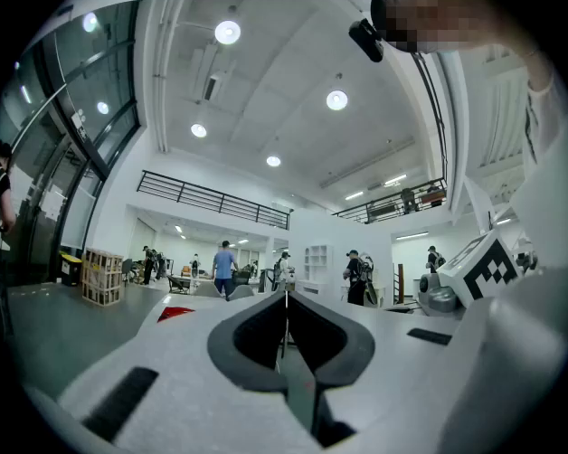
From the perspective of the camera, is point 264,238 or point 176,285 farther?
point 264,238

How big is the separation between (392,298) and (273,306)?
11.840 ft

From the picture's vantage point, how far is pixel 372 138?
379.2 cm

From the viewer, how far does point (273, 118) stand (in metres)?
3.56

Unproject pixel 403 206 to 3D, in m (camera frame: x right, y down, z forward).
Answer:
(4.087, -0.689, 3.744)

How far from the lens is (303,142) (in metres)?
4.39

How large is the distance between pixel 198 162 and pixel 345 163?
5884 millimetres

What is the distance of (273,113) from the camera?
3389 mm

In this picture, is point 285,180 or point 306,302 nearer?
point 306,302

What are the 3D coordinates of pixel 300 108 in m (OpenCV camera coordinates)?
(0.478, -3.432, 3.207)

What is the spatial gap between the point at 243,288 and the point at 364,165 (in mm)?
6150

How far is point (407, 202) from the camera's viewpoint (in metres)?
3.65

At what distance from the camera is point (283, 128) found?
3910 millimetres

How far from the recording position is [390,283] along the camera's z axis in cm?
248.9

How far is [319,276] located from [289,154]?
4537 millimetres

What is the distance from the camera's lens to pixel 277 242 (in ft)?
18.53

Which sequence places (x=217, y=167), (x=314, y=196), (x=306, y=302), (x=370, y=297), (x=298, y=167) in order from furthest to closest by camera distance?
1. (x=314, y=196)
2. (x=298, y=167)
3. (x=217, y=167)
4. (x=370, y=297)
5. (x=306, y=302)

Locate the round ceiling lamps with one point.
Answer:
[228,32]
